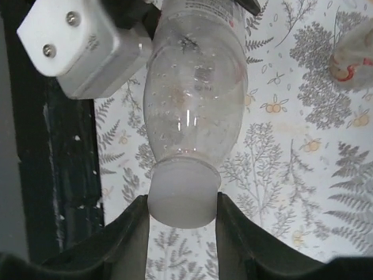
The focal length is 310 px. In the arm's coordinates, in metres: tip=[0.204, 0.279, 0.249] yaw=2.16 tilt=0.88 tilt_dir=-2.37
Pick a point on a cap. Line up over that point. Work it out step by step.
Cap: pixel (185, 193)
Spot straight below the gripper: (183, 201)
Error right in the picture ≈ 0.003 m
Error up in the picture ≈ 0.005 m
Picture right, in the arm's axes = (cos(yaw), sin(yaw)) = (cos(2.16), sin(2.16)) = (-0.556, 0.831)
Picture up, in the arm's axes = (-sin(yaw), cos(yaw)) = (-0.831, -0.556)
Move = error right × picture right + error up × picture up = 0.003 × (-0.556, 0.831) + 0.005 × (-0.831, -0.556) = (-0.006, 0.000) m
New position = tip + move = (0.204, 0.279) + (-0.006, 0.000) = (0.198, 0.279) m
Length of the move = √((-0.006)² + 0.000²) = 0.006 m
Already lined up (within 0.02 m)? 0.006 < 0.02, so yes
